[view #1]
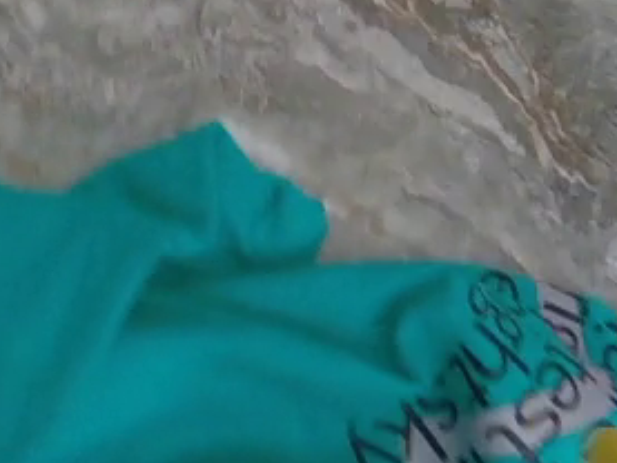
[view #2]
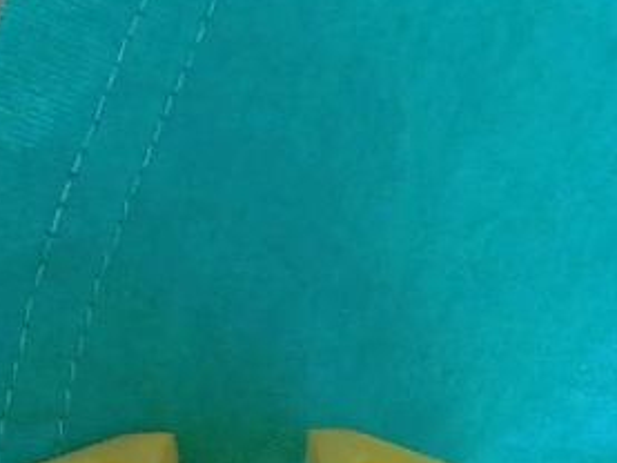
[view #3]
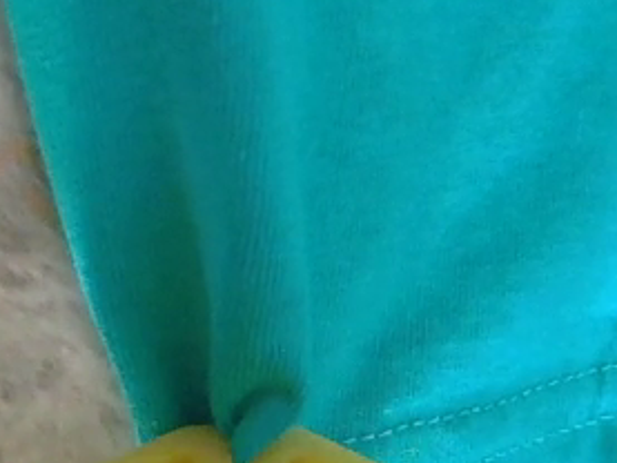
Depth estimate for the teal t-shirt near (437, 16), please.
3.8 inches

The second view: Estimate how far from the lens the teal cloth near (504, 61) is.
3.8 inches

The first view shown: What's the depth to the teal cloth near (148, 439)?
8.6 inches

